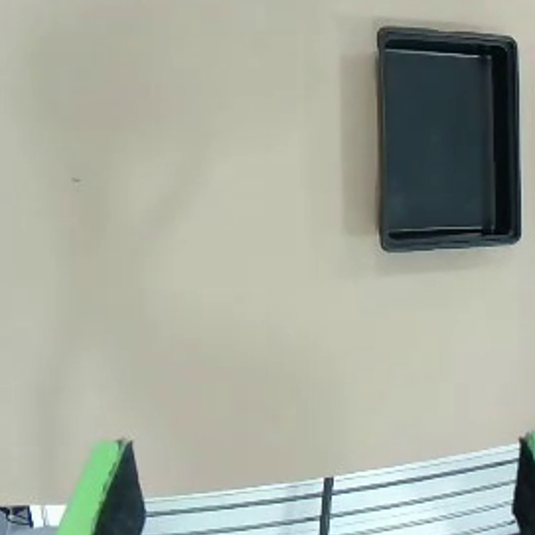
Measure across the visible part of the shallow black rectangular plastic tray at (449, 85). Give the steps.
Real size ≈ 12.9 cm
Edge pixels: (380, 139), (519, 137)
Apparent size = √((519 − 380)² + (139 − 137)²) = 139 px
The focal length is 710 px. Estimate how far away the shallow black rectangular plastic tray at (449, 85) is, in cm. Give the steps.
Distance from the camera = focal length × real size / apparent size = 710 × 12.9 / 139 = 65.9 cm
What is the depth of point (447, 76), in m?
0.632
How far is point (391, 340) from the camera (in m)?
0.635
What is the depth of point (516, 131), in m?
0.632
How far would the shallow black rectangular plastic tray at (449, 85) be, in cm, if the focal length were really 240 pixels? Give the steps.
Distance from the camera = focal length × real size / apparent size = 240 × 12.9 / 139 = 22.3 cm
